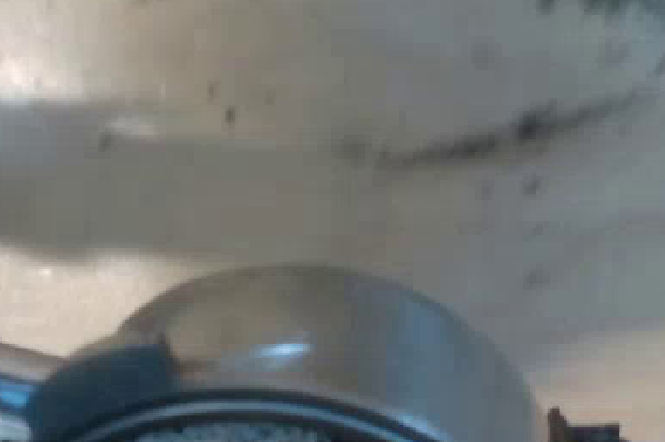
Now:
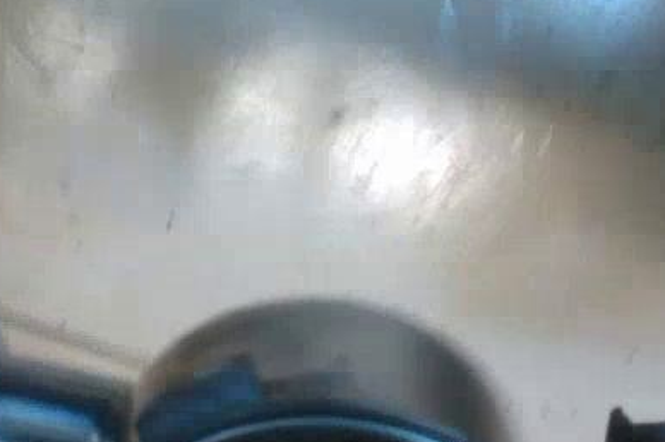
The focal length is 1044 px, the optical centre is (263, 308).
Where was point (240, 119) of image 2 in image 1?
out of view
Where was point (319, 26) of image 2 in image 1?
out of view
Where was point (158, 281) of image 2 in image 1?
out of view
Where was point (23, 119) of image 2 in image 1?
out of view
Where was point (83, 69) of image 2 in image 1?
out of view
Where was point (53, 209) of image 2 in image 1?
out of view
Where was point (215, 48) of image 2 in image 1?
out of view
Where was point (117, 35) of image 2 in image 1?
out of view
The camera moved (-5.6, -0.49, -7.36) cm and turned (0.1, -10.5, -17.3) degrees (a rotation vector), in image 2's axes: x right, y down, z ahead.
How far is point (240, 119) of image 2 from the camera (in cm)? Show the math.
Match in image 1: out of view, so can't triangulate
Estimated depth ≈ 25.5 cm
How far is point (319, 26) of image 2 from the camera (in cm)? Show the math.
Match in image 1: out of view, so can't triangulate
Estimated depth ≈ 24.0 cm
